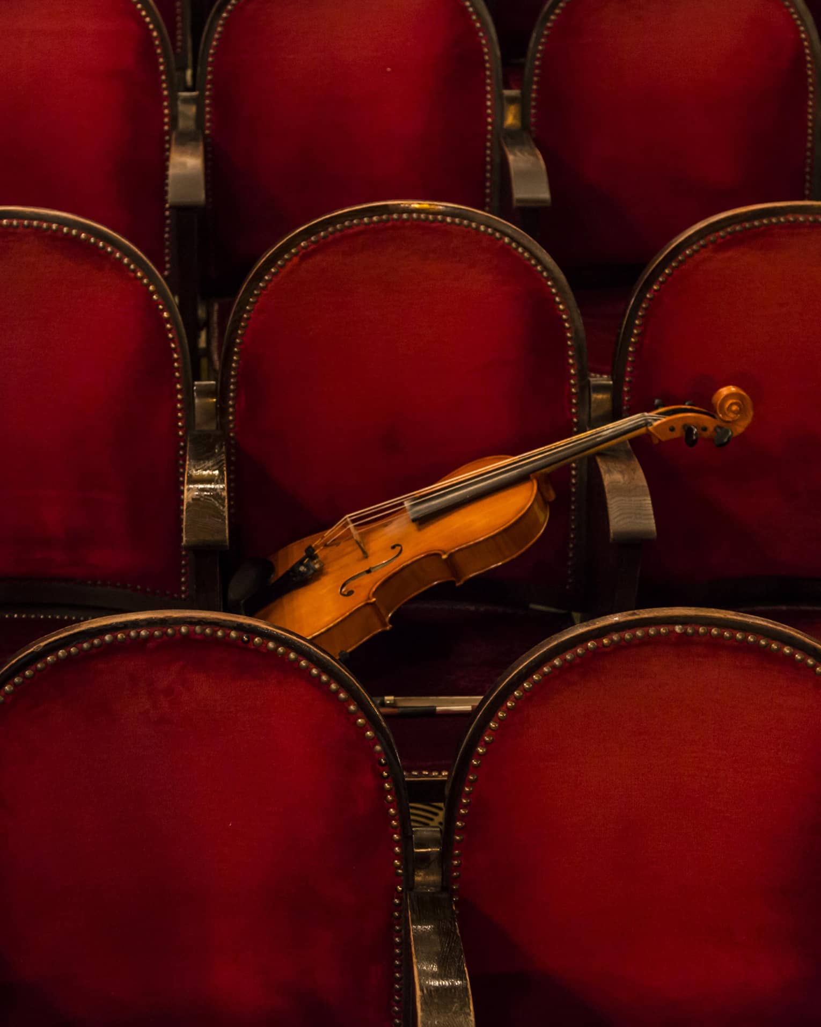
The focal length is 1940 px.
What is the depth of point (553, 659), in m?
1.66
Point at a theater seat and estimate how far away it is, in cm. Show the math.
Position in the image: (409, 412)
Opposite edges: (363, 206), (449, 757)
Span in the image = √((449 - 363)² + (757 - 206)²) = 558 px
True span ≈ 61.3 cm
Distance = focal length · true span / span in the image = 1940 · 61.3 / 558 = 213.1 cm
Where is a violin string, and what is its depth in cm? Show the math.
Position in the image: (477, 475)
Opposite edges: (314, 543), (659, 414)
Span in the image = √((659 - 314)² + (543 - 414)²) = 368 px
True span ≈ 39.9 cm
Distance = focal length · true span / span in the image = 1940 · 39.9 / 368 = 210.3 cm
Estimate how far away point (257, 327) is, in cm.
211.0
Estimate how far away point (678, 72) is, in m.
2.57
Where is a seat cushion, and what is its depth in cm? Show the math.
Position in the image: (446, 665)
Opposite edges: (389, 717), (528, 608)
Span in the image = √((528 - 389)² + (717 - 608)²) = 177 px
True span ≈ 19.4 cm
Distance = focal length · true span / span in the image = 1940 · 19.4 / 177 = 212.6 cm
